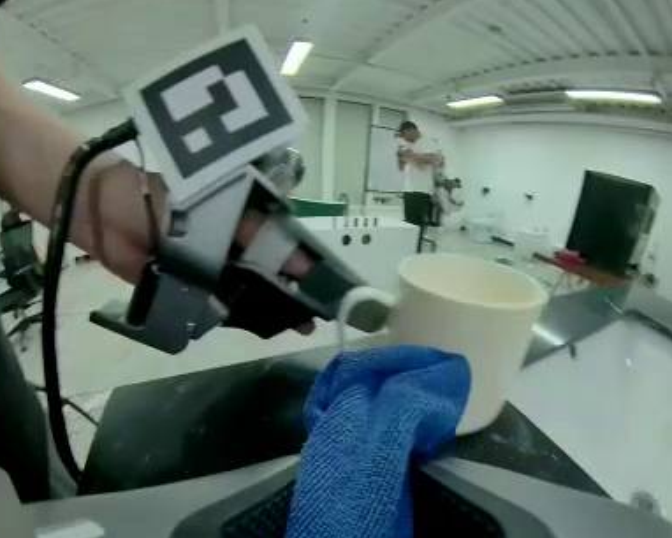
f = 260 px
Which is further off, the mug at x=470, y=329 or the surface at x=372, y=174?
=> the surface at x=372, y=174
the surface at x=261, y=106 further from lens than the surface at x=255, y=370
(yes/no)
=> no
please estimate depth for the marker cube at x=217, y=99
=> 102 mm
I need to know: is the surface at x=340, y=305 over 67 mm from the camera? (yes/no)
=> yes
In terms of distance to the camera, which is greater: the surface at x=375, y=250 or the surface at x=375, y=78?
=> the surface at x=375, y=78
